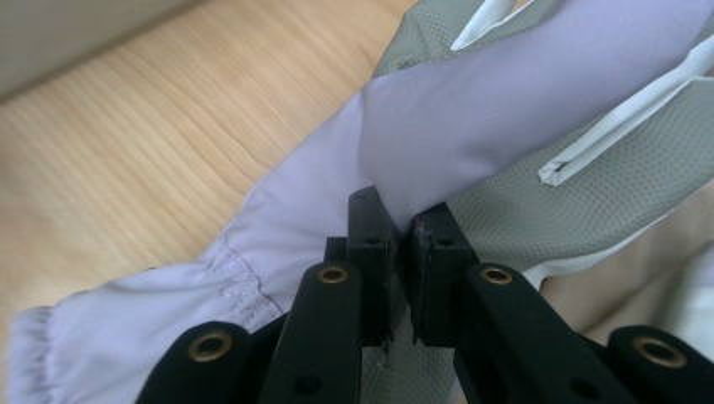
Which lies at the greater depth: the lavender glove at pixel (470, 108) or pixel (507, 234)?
Pixel (507, 234).
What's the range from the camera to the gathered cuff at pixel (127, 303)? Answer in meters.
Roughly 0.15 m.
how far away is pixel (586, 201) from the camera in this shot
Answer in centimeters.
Roughly 11 cm.
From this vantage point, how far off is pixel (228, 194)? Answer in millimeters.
Roughly 179 mm.
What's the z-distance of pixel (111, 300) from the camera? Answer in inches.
Roughly 6 in.
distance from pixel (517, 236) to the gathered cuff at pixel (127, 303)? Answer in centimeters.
Roughly 15 cm.
